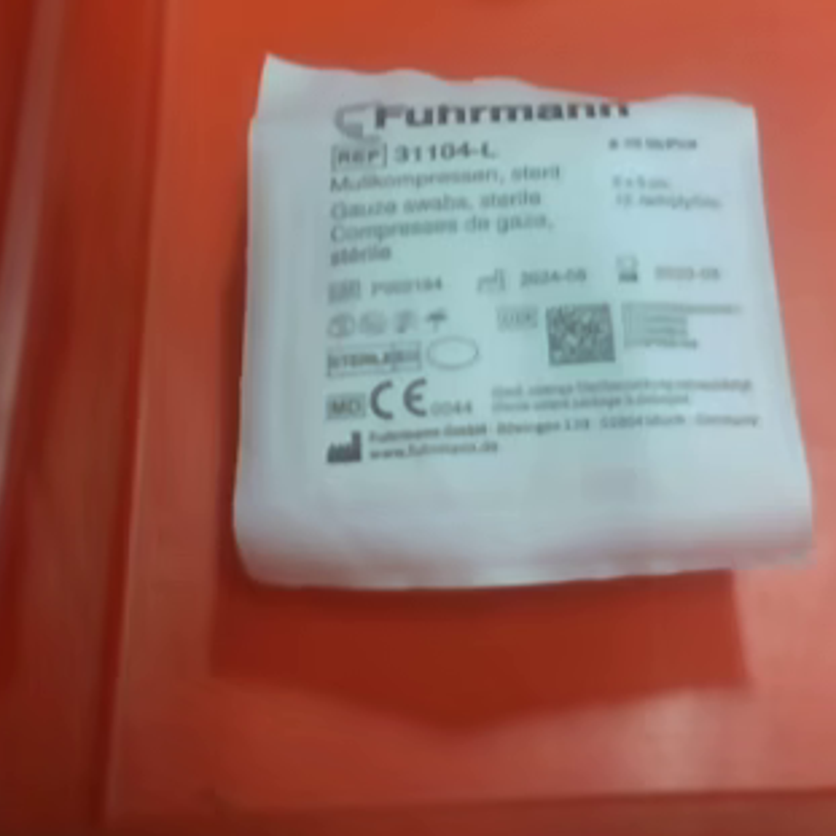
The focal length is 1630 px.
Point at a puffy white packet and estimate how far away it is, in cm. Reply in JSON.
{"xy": [517, 372], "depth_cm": 20.6}
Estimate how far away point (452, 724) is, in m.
0.210
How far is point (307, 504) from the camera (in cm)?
20.1
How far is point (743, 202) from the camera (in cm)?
22.0
